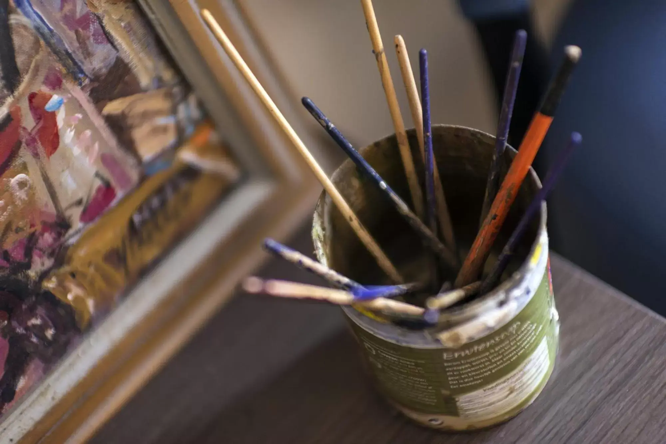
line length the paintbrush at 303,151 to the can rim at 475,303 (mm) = 102
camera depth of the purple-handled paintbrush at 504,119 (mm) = 380
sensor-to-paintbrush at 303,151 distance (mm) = 394
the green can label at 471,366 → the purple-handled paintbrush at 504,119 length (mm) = 109
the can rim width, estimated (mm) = 97
